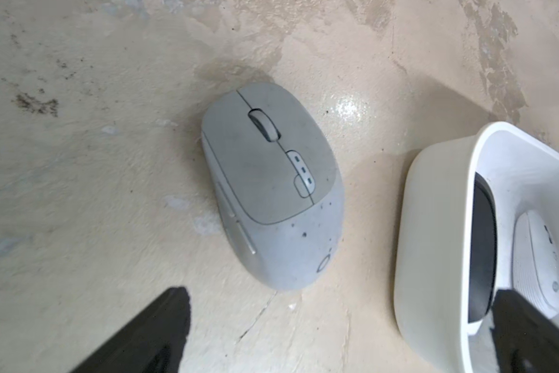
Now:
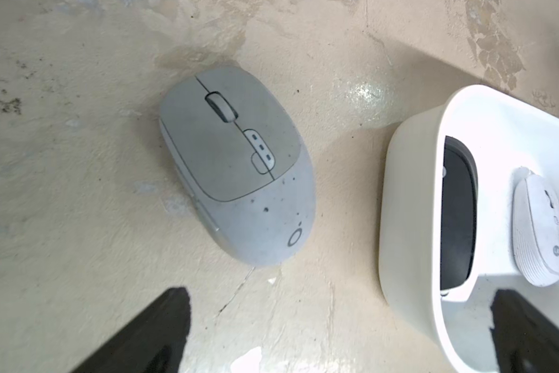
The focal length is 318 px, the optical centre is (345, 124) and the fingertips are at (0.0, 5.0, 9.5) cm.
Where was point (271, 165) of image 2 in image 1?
[312, 189]
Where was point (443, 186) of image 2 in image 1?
[472, 220]
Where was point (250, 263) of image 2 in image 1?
[275, 288]
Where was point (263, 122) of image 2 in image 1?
[305, 144]
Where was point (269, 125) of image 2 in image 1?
[310, 147]
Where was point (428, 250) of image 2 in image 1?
[457, 284]
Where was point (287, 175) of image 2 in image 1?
[324, 200]
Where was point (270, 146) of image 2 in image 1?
[311, 169]
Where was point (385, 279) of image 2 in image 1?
[400, 308]
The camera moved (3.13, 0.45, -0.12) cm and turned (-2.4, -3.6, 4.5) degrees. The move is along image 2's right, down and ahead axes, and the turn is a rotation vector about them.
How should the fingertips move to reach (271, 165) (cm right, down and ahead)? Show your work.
Match in image 1: (312, 189)
Lens distortion: small
With the camera's turn undone = (312, 189) rotated by (2.4, 3.6, -4.5) degrees = (337, 177)
Shift in x = 337 - 271 = 66 px
Pixels from centre = 337 - 345 = -8 px
Depth = (focal length * move right - pixels from centre * move ahead) / shift = (318 * 3.13 - (-8) * (-0.12)) / 66 = (995.34 - 0.96) / 66 = 994.38 / 66 = 15.1 cm
Right of the camera = (x - centre x) * depth / focal length = (271 - 345) * 15.1 / 318 = -3.5 cm
Down from the camera = (y - centre y) * depth / focal length = (165 - 124) * 15.1 / 318 = 1.9 cm
From the fingertips = (right, down, depth) - fingertips = (-3.5, 1.9, 15.1) - (0.0, 5.0, 9.5) = (-3.5, -3.1, 5.6) cm
If I closed now, would that point be between the fingertips? no
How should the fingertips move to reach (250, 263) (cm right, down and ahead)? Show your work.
Match in image 1: (275, 288)
Lens distortion: small
With the camera's turn undone = (275, 288) rotated by (2.4, 3.6, -4.5) degrees = (309, 274)
Shift in x = 309 - 250 = 59 px
Pixels from centre = 309 - 345 = -36 px
Depth = (focal length * move right - pixels from centre * move ahead) / shift = (318 * 3.13 - (-36) * (-0.12)) / 59 = (995.34 - 4.32) / 59 = 991.02 / 59 = 16.8 cm
Right of the camera ≈ -5.0 cm
Down from the camera ≈ 6.9 cm
From the fingertips = (right, down, depth) - fingertips = (-5.0, 6.9, 16.8) - (0.0, 5.0, 9.5) = (-5.0, 1.9, 7.3) cm
If I closed now, would that point be between the fingertips? no
